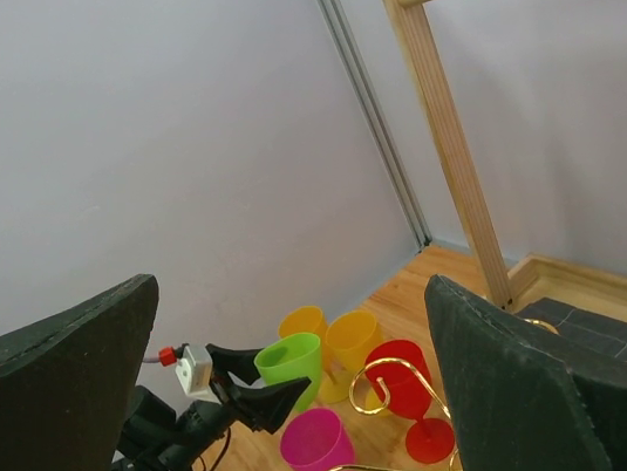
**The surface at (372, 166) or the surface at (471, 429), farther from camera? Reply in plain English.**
the surface at (372, 166)

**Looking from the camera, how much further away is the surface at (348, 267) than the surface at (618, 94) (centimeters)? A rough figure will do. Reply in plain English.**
50 centimeters behind.

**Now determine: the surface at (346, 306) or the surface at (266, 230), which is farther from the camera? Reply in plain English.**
the surface at (346, 306)

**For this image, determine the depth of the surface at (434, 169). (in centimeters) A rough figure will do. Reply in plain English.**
About 99 centimeters.

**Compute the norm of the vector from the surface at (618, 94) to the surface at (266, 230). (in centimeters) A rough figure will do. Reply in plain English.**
Looks like 64 centimeters.

